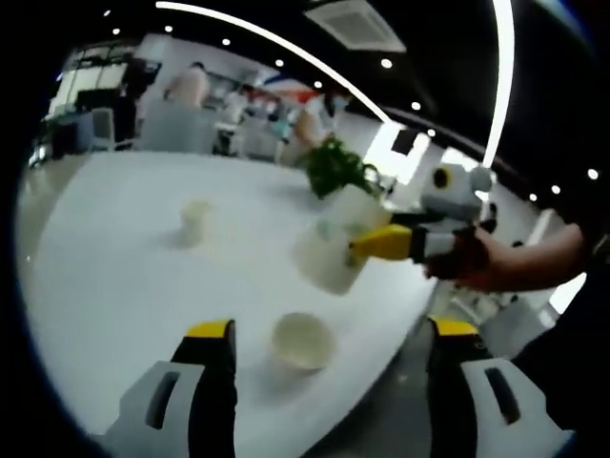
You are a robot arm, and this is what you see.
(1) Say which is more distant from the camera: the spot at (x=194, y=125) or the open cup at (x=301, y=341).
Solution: The spot at (x=194, y=125).
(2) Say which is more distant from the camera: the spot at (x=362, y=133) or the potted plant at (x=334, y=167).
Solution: The spot at (x=362, y=133).
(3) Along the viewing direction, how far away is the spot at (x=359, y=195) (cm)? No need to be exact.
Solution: 17 centimeters.
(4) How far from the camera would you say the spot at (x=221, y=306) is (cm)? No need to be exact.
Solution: 29 centimeters.
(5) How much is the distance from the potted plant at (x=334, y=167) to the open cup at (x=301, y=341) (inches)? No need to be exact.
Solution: 27 inches.
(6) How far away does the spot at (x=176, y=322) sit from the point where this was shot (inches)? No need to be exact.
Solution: 9 inches.
